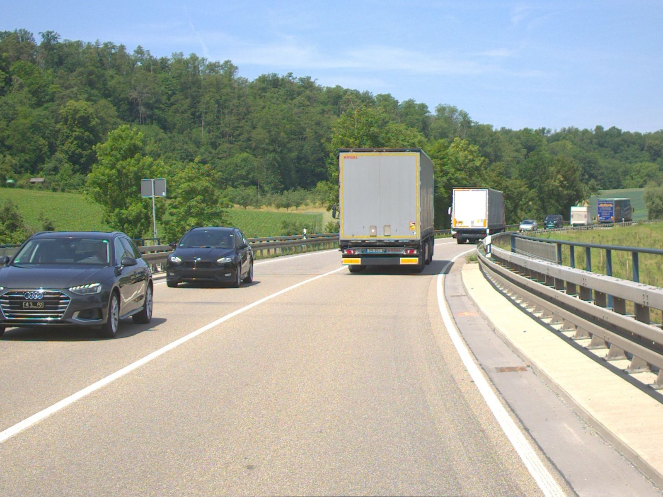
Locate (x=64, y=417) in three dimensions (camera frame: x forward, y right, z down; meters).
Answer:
(11.45, -2.15, 1.35)

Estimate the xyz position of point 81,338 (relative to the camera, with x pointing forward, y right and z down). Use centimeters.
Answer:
(1933, -339, 121)

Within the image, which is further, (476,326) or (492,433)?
(476,326)

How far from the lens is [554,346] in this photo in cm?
1716

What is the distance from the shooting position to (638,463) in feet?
30.3

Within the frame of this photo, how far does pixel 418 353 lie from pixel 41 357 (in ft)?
14.9

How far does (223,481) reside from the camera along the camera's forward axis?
8.60 meters

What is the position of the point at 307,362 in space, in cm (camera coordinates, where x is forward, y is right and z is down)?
(1622, -27, 129)

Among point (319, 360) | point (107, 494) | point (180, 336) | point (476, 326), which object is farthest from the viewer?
point (476, 326)

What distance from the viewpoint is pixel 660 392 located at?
12100 mm

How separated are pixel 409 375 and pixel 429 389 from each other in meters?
1.30

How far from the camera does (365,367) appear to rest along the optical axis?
15.7m

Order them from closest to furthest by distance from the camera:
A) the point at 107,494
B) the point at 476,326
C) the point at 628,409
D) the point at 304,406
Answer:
the point at 107,494 < the point at 628,409 < the point at 304,406 < the point at 476,326

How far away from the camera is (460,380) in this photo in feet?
47.4

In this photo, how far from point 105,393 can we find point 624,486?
19.9ft

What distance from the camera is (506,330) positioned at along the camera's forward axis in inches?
817

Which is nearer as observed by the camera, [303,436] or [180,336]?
[303,436]

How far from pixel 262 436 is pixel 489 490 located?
2552mm

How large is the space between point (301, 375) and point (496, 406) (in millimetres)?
2936

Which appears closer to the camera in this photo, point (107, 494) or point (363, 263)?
point (107, 494)

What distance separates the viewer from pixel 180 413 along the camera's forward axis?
11717mm

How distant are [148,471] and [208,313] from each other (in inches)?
623

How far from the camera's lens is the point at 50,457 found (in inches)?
372
